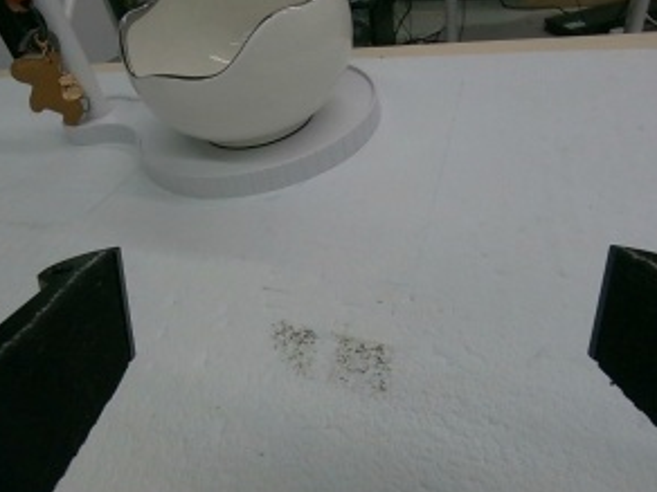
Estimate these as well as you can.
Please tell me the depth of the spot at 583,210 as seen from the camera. It's 22.9 centimeters away.
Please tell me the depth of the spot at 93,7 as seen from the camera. It's 220.3 centimeters away.
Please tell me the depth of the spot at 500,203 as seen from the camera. It's 24.2 centimeters away.
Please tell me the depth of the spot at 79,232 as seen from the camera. It's 28.1 centimeters away.
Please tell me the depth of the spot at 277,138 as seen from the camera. It's 29.2 centimeters away.
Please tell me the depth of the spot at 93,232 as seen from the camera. It's 27.9 centimeters away.
